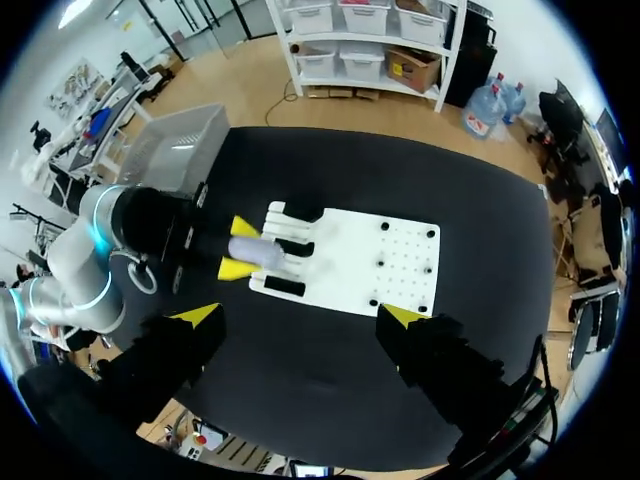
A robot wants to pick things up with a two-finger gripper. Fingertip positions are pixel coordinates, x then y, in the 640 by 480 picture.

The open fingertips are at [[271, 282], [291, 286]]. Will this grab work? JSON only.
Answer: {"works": false, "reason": "too_narrow"}

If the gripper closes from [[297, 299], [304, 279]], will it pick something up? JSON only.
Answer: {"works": true}

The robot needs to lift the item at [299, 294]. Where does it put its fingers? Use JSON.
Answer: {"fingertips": [[285, 299], [291, 273]]}

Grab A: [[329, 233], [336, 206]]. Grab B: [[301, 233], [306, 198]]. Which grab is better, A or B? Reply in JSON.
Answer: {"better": "B", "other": "slips"}

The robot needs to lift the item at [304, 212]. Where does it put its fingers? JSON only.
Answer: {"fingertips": [[301, 228], [308, 203]]}

